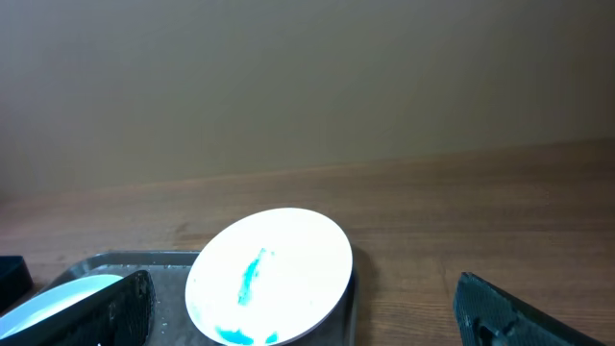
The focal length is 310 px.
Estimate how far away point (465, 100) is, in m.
0.54
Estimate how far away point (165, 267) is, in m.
0.42
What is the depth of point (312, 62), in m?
0.55
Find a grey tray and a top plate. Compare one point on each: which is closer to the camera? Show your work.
Grey tray: at (167, 264), depth ≈ 42.0 cm
Top plate: at (270, 275), depth ≈ 35.4 cm
Compare the depths: 35.4 < 42.0
Closer: top plate
